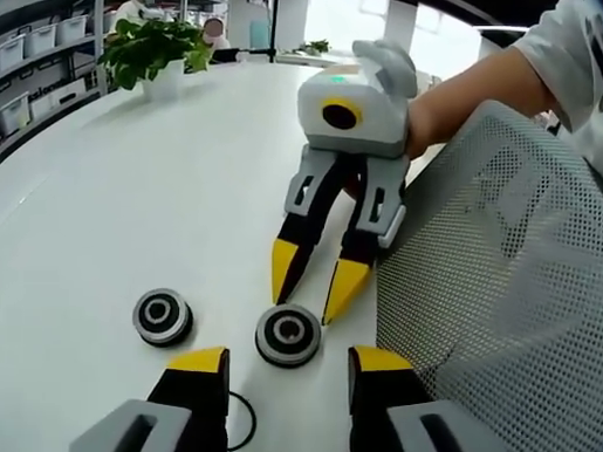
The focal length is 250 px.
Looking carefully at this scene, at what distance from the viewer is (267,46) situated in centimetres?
161.0

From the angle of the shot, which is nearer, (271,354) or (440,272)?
(271,354)

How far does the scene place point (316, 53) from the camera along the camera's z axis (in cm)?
316.0

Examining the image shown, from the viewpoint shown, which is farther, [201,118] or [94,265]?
[201,118]

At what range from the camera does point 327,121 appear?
15.6 cm

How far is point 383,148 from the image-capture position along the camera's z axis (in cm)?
16.4

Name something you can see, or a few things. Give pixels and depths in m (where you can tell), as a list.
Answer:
- loose thin black rubber ring (253, 418)
- potted plant (153, 49): 0.473 m

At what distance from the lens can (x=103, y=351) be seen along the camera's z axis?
0.121 metres

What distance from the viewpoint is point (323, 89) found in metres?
0.136

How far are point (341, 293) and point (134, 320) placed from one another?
143 millimetres

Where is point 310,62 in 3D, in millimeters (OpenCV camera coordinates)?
(123, -2079, 2664)

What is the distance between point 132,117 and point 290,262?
0.620m

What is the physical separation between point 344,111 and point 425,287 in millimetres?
162

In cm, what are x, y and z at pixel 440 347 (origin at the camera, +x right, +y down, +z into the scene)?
(11.2, 9.5, 15.8)

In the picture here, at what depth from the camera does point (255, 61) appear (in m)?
1.662

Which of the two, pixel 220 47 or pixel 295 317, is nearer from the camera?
pixel 295 317

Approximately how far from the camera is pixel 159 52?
0.484 metres

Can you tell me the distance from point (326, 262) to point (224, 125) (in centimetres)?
36.0
